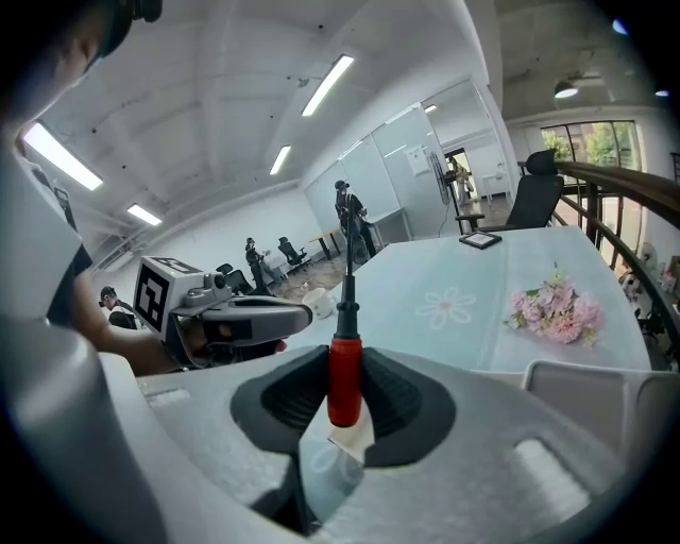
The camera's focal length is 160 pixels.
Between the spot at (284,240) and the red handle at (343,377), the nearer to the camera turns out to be the red handle at (343,377).
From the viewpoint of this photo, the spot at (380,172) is 2.9m away.
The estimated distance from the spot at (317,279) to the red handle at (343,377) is 3.5m.
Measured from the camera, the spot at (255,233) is 4.4m away.
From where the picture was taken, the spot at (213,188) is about 3.5m away.
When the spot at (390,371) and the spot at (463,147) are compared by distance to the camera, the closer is the spot at (390,371).
